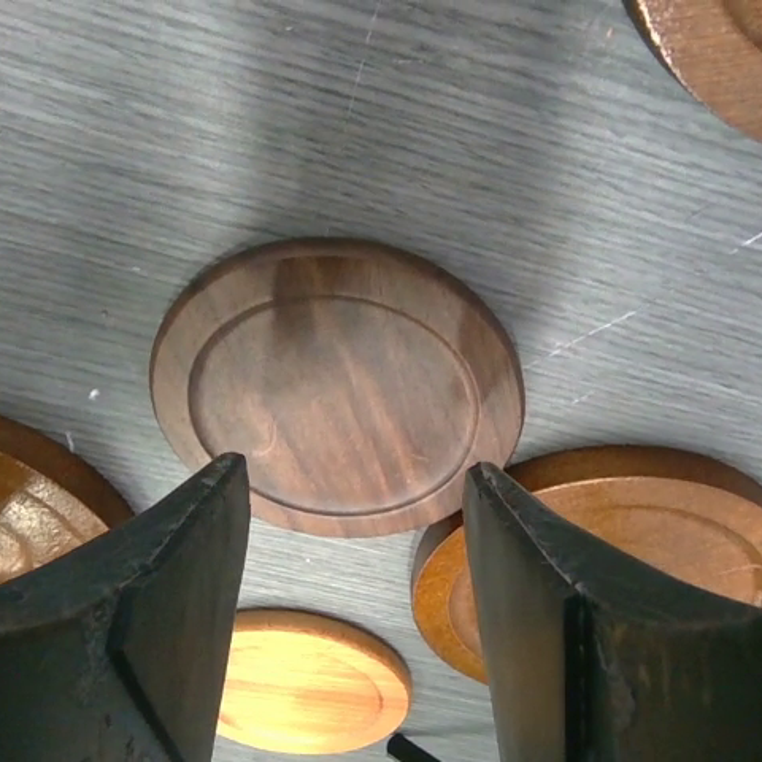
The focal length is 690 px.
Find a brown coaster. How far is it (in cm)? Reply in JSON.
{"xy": [335, 369], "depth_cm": 15.8}
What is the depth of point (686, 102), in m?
0.123
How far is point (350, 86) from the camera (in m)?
0.125
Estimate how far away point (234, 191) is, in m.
0.139
